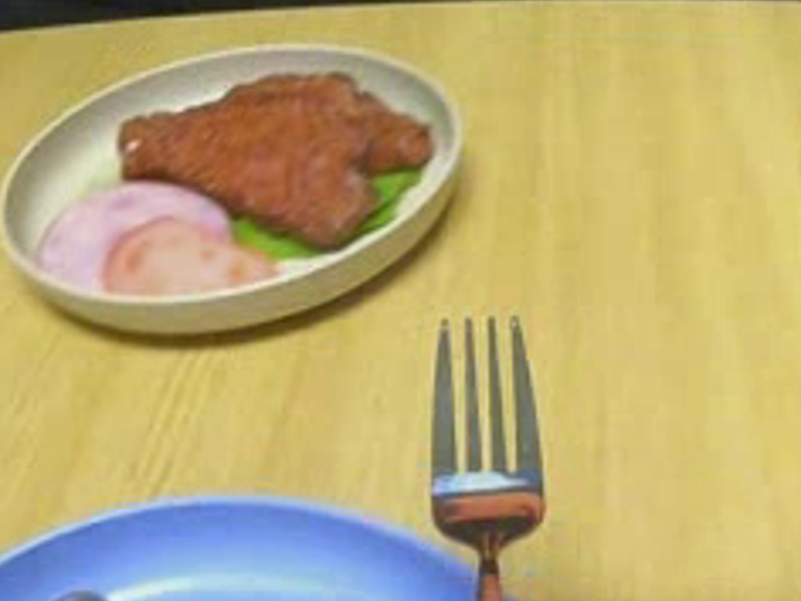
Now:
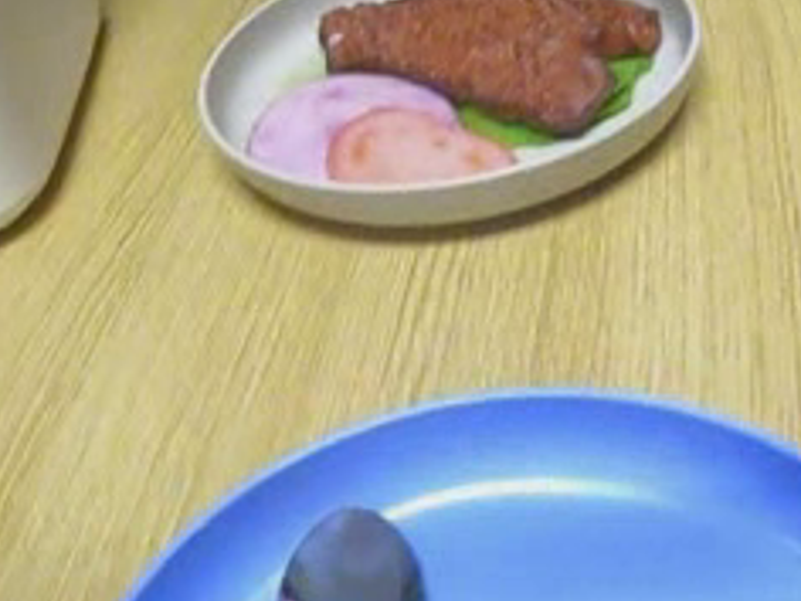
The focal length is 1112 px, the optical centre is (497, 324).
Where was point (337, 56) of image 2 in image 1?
[132, 163]
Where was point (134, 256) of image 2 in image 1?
out of view
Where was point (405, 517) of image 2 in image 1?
out of view
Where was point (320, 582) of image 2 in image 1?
out of view
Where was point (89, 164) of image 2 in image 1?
out of view
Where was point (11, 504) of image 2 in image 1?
out of view
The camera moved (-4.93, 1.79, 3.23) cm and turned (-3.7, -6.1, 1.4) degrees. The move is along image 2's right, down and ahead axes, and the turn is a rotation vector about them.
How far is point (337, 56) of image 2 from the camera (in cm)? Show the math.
Match in image 1: (132, 163)
Lens distortion: too large to triangulate
Depth ≈ 46.9 cm
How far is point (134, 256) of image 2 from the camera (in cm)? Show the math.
Match in image 1: out of view, so can't triangulate
Depth ≈ 41.6 cm
